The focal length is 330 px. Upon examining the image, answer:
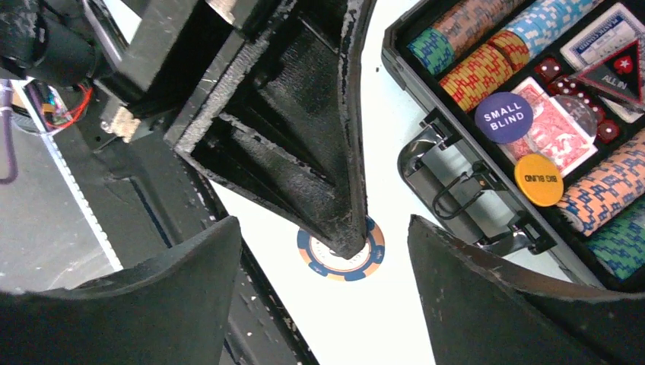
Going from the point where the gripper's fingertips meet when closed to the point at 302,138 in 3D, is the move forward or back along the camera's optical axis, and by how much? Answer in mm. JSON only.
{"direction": "back", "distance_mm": 31}

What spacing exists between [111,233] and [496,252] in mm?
403

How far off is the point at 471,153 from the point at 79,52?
404 millimetres

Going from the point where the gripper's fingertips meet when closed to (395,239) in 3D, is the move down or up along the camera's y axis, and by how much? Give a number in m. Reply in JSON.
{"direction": "down", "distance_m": 0.040}

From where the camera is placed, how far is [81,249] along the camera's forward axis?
1.208ft

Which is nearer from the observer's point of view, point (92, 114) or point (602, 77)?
point (602, 77)

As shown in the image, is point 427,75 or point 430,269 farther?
point 427,75

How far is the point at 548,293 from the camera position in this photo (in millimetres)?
60

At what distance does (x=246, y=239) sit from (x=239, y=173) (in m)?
0.244

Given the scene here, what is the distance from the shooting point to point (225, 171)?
0.119 meters

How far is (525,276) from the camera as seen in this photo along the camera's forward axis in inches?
3.12

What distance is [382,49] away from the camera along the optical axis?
300 millimetres

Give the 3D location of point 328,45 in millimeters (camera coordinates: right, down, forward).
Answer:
(1, -43, 102)

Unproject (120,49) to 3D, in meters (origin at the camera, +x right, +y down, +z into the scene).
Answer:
(-0.228, -0.150, 0.361)

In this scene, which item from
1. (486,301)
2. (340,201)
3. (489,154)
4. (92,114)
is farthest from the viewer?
(92,114)

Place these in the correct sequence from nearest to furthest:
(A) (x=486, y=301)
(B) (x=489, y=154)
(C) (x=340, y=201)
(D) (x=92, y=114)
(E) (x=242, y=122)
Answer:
1. (A) (x=486, y=301)
2. (E) (x=242, y=122)
3. (C) (x=340, y=201)
4. (B) (x=489, y=154)
5. (D) (x=92, y=114)

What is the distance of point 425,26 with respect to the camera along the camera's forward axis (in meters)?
0.302

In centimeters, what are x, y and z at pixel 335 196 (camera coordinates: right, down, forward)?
(0.4, 0.5, 12.9)

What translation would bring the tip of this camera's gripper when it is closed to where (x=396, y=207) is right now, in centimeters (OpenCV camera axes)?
(7.4, 0.7, 18.6)

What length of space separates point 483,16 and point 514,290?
0.297 metres

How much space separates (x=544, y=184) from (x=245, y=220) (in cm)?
28.9

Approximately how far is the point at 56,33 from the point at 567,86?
0.485 meters

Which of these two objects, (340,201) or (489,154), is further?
(489,154)

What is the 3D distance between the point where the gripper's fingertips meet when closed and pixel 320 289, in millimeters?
215

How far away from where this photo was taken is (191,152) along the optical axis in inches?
4.36

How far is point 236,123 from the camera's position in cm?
10.7

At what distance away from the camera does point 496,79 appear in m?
0.289
